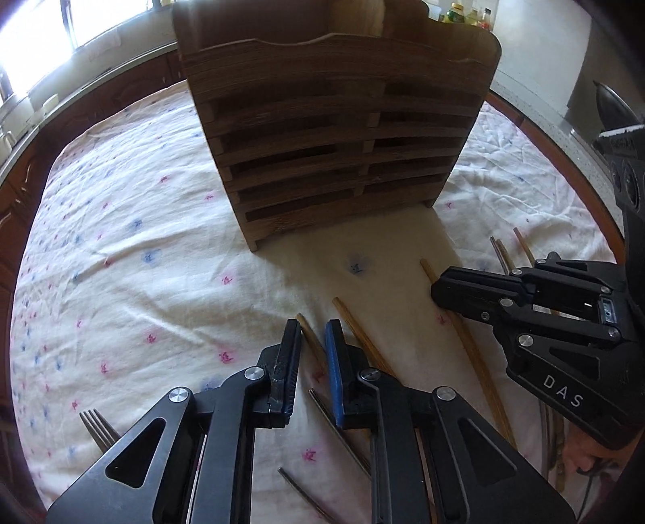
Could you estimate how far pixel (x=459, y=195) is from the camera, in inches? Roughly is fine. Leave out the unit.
7
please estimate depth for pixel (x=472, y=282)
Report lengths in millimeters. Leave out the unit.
114
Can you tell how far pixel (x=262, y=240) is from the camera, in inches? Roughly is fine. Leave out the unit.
6
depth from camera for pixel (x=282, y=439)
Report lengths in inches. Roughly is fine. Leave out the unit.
4
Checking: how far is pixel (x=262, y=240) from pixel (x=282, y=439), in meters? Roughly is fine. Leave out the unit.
0.11
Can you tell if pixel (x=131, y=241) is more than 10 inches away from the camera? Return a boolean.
false
